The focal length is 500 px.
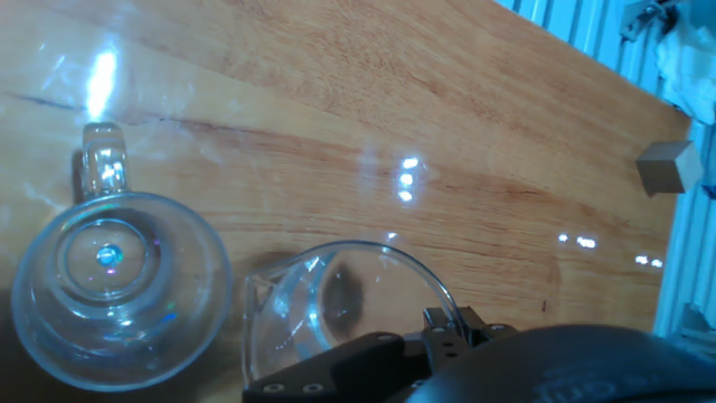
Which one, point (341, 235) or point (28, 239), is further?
point (341, 235)

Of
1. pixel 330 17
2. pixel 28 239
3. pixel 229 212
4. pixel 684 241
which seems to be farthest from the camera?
pixel 684 241

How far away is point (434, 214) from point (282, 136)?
0.559 ft

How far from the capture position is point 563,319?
59.3 centimetres

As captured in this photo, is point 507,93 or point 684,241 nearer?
point 507,93

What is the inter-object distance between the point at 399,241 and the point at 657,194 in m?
0.418

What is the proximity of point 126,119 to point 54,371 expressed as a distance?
186mm

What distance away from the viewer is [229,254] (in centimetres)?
38.8

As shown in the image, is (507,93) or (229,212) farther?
(507,93)

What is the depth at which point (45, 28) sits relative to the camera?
0.321m

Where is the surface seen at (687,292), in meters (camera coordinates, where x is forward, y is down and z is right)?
(0.734, 0.129, 0.466)

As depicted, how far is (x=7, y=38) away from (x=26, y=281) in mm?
180

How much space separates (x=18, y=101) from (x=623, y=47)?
63.2 cm

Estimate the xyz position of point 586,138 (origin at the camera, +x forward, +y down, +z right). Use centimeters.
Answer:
(59.9, -7.7, 26.1)

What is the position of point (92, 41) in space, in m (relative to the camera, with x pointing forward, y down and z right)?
(0.335, -0.107, -0.180)

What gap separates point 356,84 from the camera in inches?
17.23

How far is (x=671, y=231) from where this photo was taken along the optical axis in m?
0.704

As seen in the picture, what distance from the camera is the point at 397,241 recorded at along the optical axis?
468 mm

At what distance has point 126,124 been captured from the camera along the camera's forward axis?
348mm

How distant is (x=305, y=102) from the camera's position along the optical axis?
41.5 centimetres

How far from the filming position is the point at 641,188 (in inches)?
26.02

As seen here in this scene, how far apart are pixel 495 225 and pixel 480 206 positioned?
2.9cm

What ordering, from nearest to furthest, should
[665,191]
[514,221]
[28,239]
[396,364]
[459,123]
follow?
[396,364]
[28,239]
[459,123]
[514,221]
[665,191]
